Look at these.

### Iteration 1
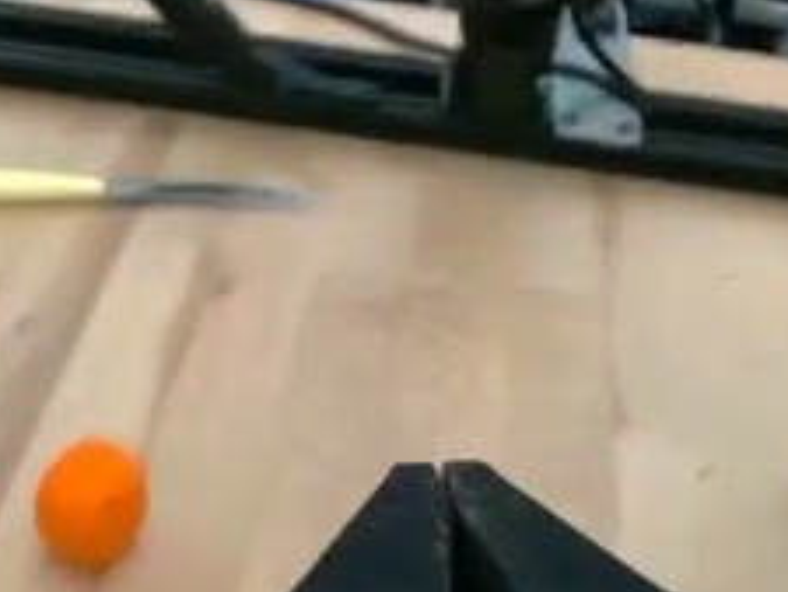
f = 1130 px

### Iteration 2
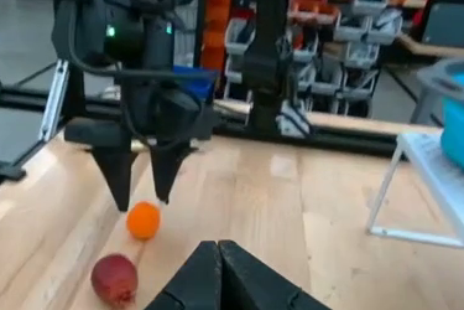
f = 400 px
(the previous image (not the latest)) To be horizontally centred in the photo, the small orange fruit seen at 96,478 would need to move right.
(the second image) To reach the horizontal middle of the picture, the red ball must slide right.
